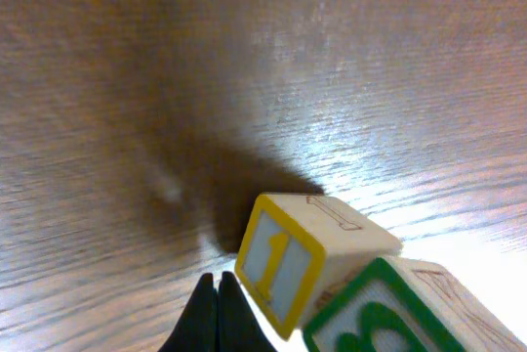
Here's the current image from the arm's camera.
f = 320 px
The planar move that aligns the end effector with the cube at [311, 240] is 2.3 cm right and 2.6 cm up.
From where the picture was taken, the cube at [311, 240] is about 7.5 cm away.
